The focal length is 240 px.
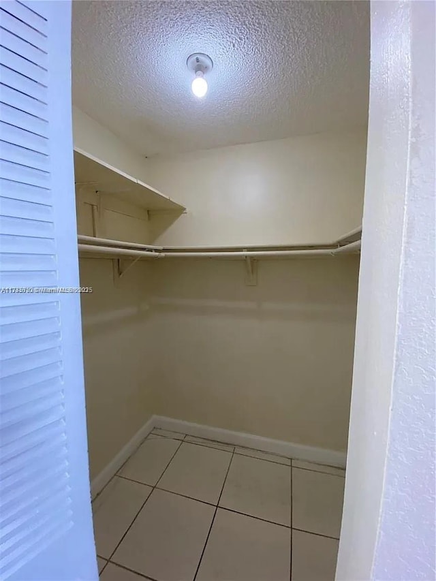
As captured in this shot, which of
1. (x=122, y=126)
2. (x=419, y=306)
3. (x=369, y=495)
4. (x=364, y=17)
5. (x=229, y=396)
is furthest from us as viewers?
(x=229, y=396)

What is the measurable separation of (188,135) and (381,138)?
1513 mm

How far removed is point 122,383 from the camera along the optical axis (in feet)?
5.77

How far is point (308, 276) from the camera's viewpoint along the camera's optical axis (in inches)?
67.4

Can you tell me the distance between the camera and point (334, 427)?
1.73 m

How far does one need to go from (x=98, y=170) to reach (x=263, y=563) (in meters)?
2.09

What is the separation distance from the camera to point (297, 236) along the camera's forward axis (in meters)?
1.69

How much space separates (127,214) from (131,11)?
3.57ft

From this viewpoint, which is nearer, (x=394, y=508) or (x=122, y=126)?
(x=394, y=508)

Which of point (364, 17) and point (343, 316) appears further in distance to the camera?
point (343, 316)

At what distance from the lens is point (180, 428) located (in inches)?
81.7

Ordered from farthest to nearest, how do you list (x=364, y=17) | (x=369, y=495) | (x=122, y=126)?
(x=122, y=126) > (x=364, y=17) > (x=369, y=495)

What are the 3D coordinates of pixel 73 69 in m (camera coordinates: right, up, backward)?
(-0.66, 1.00, -1.07)

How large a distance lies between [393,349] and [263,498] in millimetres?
1667

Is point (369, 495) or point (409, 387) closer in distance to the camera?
point (409, 387)

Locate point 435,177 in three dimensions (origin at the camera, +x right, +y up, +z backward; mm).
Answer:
(298, 155, -325)

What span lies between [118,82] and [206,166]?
0.78 metres

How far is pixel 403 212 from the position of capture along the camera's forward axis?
349 millimetres

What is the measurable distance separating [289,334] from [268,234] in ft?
2.49

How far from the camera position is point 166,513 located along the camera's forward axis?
1.40 metres

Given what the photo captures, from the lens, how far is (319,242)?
1.61 m

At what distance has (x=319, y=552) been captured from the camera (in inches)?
47.4

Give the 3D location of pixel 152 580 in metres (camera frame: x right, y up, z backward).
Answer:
(-0.30, -1.35, -1.10)
